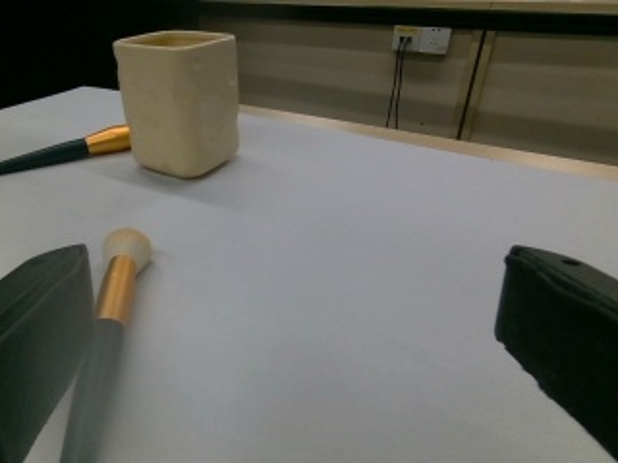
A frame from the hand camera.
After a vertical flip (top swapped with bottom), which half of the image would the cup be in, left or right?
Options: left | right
left

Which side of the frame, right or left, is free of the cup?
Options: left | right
right

